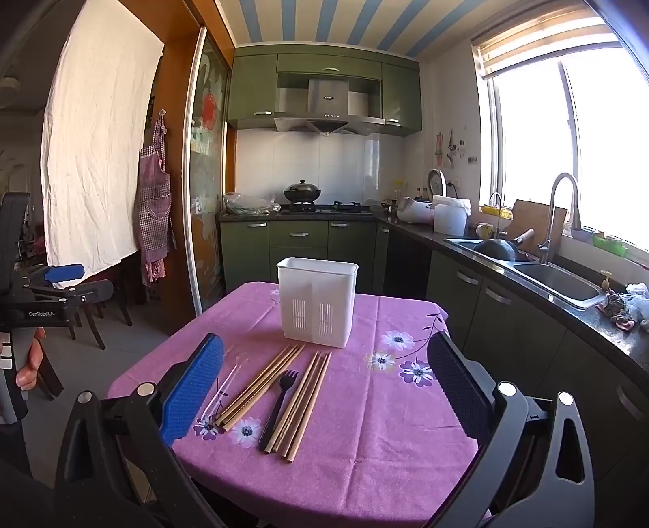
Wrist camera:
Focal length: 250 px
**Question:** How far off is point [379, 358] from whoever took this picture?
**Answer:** Around 0.444 metres.

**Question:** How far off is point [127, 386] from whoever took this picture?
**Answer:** Around 0.303 metres.

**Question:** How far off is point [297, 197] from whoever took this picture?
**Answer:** Around 2.049 metres.

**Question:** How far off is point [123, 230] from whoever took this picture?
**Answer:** Around 1.046 metres.

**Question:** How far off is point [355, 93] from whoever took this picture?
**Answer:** Around 2.119 metres.

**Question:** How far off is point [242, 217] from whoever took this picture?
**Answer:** Around 1.892 metres.

